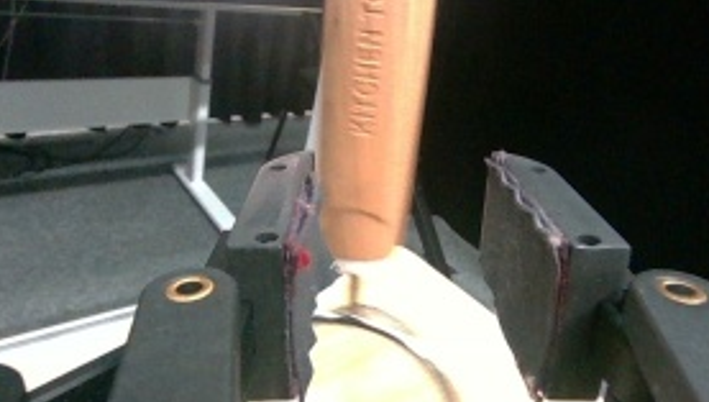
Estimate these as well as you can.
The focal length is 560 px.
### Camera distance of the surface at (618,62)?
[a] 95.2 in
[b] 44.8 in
b

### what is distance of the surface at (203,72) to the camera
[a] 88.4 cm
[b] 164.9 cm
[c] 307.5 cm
b

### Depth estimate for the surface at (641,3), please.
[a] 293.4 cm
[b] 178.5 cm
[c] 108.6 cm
c

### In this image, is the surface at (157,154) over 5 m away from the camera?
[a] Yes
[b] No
b

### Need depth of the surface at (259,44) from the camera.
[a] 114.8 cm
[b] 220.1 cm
b

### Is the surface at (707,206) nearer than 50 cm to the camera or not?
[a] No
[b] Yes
a

